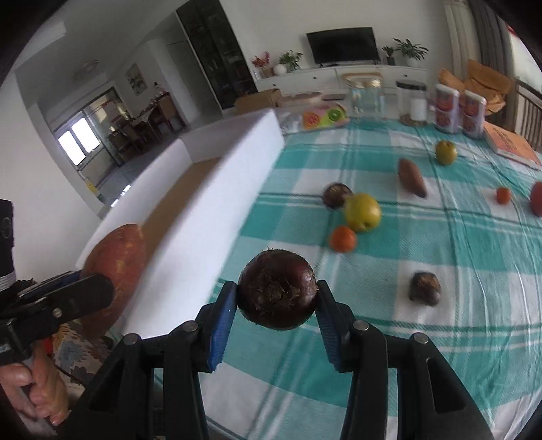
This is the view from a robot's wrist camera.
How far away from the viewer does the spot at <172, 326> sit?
0.20 m
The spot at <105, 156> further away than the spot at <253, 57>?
Yes
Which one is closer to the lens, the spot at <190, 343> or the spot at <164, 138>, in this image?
The spot at <190, 343>
